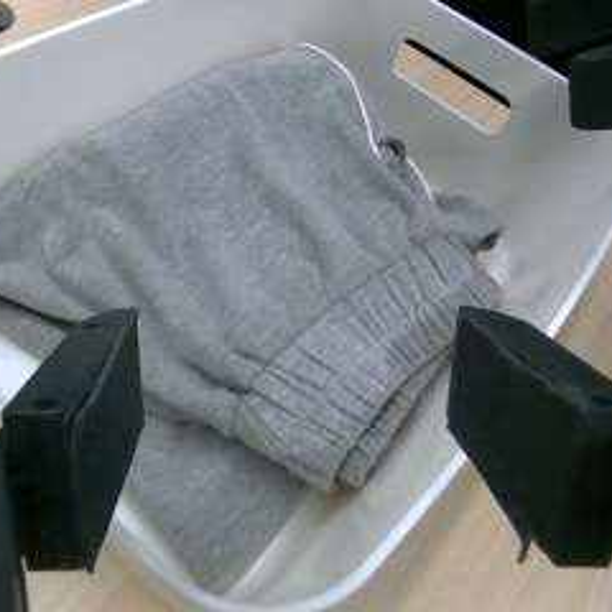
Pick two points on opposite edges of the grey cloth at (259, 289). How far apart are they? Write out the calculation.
True size ~ 17.8 cm
Opposite edges: (123, 120), (385, 447)
Size in the image = sqrt((385 - 123)**2 + (447 - 120)**2) = 419 px
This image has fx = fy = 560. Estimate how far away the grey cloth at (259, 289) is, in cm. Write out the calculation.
Depth = focal length * true size / size in the image = 560 * 17.8 / 419 = 23.8 cm
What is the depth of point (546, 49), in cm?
21.9
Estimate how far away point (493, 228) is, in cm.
28.5
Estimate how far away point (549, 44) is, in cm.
21.8
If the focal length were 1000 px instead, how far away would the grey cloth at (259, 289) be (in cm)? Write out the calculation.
Depth = focal length * true size / size in the image = 1000 * 17.8 / 419 = 42.5 cm
